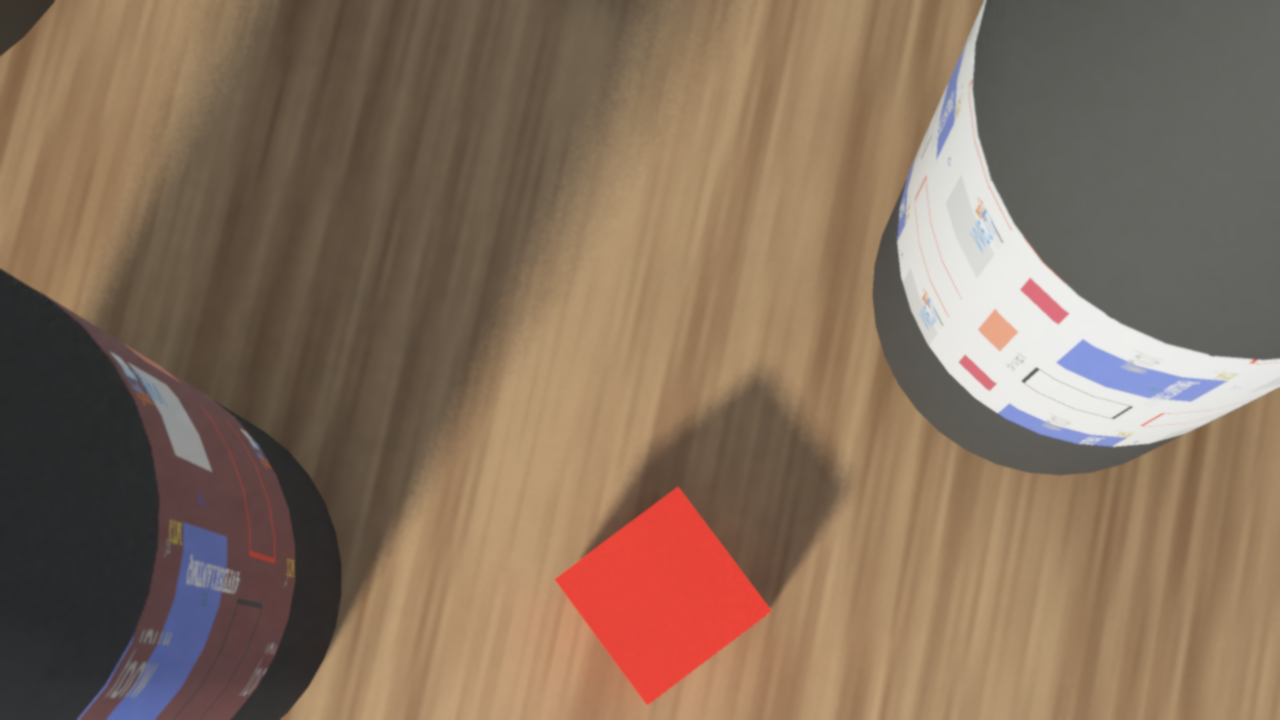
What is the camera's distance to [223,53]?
1.113ft

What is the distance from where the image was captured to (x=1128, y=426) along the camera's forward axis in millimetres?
265

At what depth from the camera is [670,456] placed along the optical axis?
326 millimetres

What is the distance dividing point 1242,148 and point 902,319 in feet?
0.425

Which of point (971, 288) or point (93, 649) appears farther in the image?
point (971, 288)

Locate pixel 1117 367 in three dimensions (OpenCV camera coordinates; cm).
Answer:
(5.5, 0.1, 23.0)

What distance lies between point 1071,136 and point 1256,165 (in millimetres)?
20

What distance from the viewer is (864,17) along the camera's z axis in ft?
1.108

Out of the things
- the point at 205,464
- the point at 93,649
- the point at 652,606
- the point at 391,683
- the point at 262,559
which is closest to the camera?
the point at 93,649

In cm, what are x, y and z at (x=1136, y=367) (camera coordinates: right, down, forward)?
(5.6, 0.1, 22.6)

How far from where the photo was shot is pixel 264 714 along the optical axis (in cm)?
30.3

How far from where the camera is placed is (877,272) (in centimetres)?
32.3

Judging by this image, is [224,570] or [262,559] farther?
[262,559]

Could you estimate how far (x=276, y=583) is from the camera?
272 millimetres

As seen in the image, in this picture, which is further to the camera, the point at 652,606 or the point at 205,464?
the point at 652,606

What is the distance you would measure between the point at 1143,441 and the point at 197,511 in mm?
133

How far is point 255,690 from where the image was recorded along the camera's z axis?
28.3 centimetres

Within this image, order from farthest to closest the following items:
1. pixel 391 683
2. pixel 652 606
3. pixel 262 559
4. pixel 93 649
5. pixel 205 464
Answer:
pixel 391 683, pixel 652 606, pixel 262 559, pixel 205 464, pixel 93 649

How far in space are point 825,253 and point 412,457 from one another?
0.076 m

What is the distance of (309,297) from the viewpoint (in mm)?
332

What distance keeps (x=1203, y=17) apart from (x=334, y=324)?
0.634ft

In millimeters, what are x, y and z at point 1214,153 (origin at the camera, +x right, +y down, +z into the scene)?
(50, -18, 174)

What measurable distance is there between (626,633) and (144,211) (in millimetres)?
111
